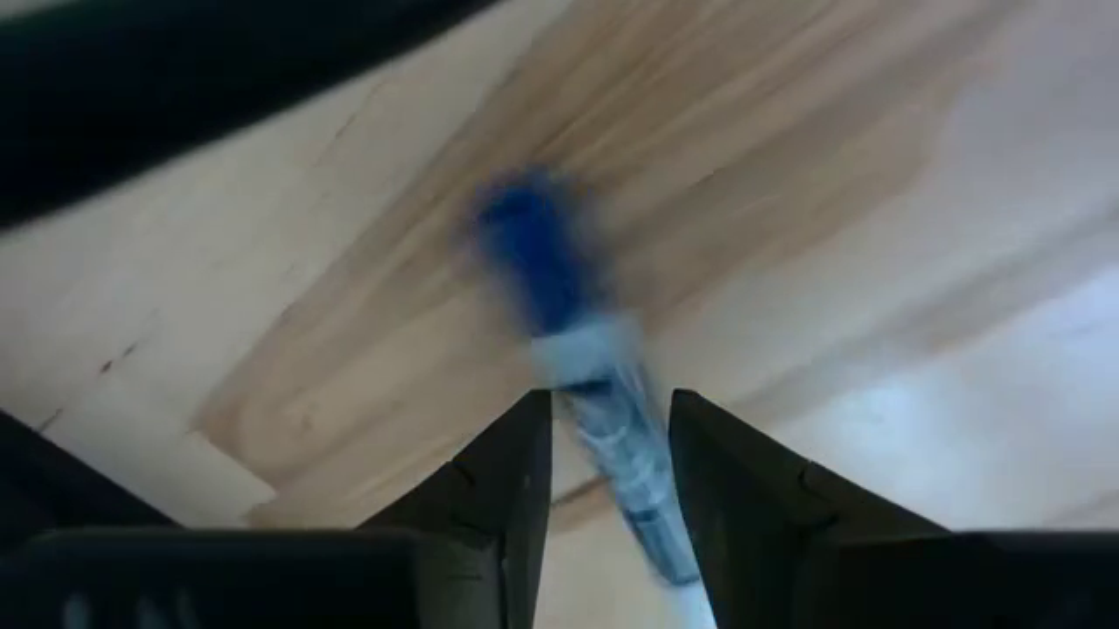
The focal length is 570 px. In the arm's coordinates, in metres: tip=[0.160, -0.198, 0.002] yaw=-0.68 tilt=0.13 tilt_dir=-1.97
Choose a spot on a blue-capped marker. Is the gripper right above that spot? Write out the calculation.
Blue-capped marker: at (586, 400)
Going straight down, the gripper lands at: (611, 395)
Offset right in the image: about -0.004 m
Offset up in the image: about -0.001 m
Image right, in the arm's axes = (cos(yaw), sin(yaw)) = (cos(-0.68), sin(-0.68)) = (0.778, -0.629)
Image up, in the arm's axes = (-sin(yaw), cos(yaw)) = (0.629, 0.778)
Move = offset right * image right + offset up * image up = -0.004 * (0.778, -0.629) + (-0.001) * (0.629, 0.778) = (-0.004, 0.002) m
Target = tip + move = (0.160, -0.198) + (-0.004, 0.002) = (0.156, -0.196) m
Length of the move = sqrt((-0.004)^2 + 0.002^2) = 0.004 m
Lined up (within 0.02 m)? 0.004 < 0.02, so yes
